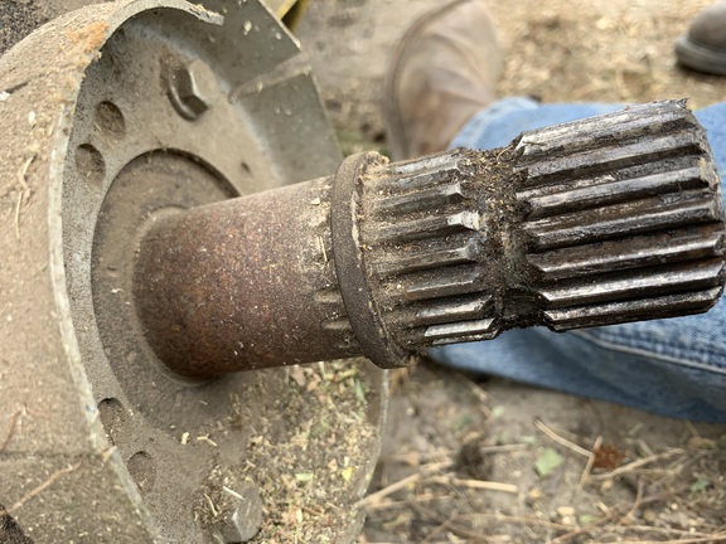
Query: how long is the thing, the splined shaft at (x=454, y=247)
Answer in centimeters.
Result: 12.0 cm
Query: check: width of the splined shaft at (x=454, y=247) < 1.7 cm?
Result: no
